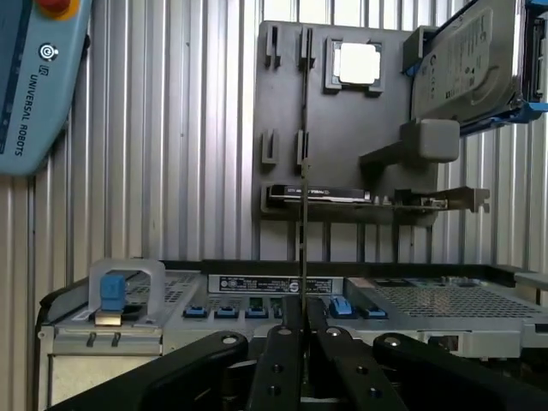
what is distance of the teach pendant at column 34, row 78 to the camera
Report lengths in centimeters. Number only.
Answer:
31.7
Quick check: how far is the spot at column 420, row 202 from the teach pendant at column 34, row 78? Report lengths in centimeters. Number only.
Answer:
38.0
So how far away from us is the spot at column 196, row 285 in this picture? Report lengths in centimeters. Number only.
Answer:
30.9
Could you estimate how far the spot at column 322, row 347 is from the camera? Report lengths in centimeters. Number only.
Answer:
9.9
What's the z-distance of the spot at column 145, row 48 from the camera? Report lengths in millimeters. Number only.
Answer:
363
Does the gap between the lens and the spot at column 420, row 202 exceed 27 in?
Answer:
nope
